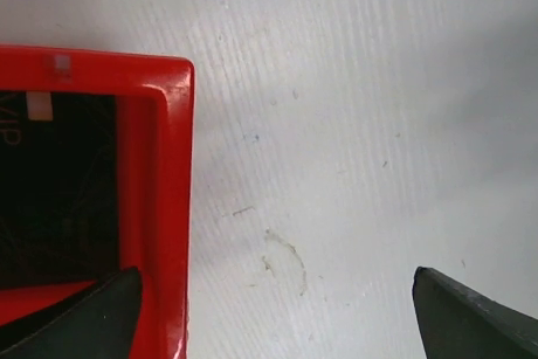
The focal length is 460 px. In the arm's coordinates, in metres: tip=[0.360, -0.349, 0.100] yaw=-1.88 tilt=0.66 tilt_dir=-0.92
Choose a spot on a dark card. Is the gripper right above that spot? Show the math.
Dark card: pixel (42, 149)
Where the gripper would land: (207, 203)
Offset right in the image ≈ -0.067 m
Offset up in the image ≈ 0.032 m
Image right, in the arm's axes = (cos(yaw), sin(yaw)) = (cos(-1.88), sin(-1.88)) = (-0.304, -0.953)
Image up, in the arm's axes = (-sin(yaw), cos(yaw)) = (0.953, -0.304)
Move = offset right * image right + offset up * image up = -0.067 * (-0.304, -0.953) + 0.032 * (0.953, -0.304) = (0.051, 0.054) m
Goal = tip + move = (0.360, -0.349) + (0.051, 0.054) = (0.411, -0.295) m
Distance to move = sqrt(0.051^2 + 0.054^2) = 0.074 m
Lined up (within 0.02 m)? 0.074 >= 0.02, so no
